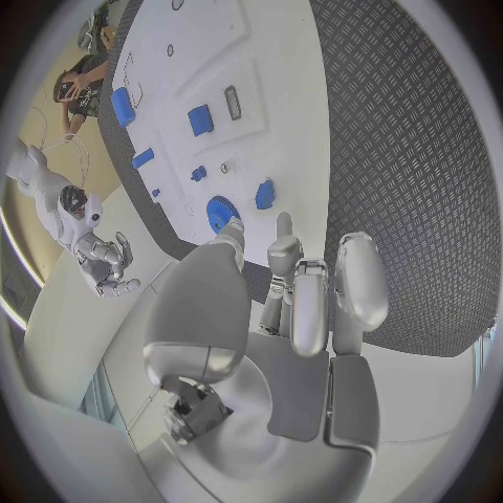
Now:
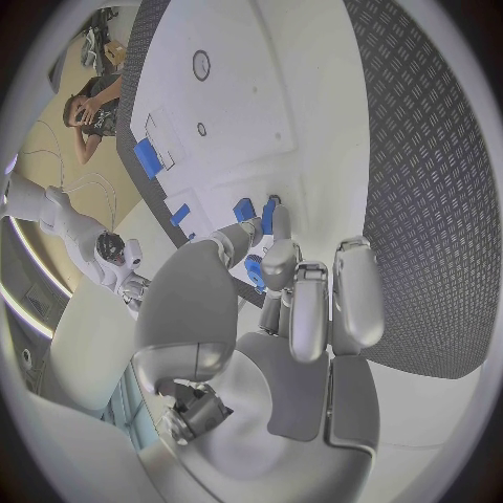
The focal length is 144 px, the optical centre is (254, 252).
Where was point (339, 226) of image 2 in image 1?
[301, 107]
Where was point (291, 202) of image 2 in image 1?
[247, 91]
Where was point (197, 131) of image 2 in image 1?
[166, 54]
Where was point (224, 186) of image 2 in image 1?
[185, 105]
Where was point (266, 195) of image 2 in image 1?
[223, 93]
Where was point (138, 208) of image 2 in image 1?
[115, 195]
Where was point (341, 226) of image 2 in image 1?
[303, 106]
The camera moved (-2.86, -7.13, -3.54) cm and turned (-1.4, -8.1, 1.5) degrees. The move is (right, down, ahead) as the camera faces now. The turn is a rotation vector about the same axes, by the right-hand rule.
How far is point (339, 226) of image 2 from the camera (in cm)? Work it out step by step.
In image 1: (301, 107)
Lens distortion: too large to triangulate
Depth by eye ~ 11.0 cm
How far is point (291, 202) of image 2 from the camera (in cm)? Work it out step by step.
In image 1: (247, 91)
Lens distortion: too large to triangulate
Depth by eye ~ 12.0 cm
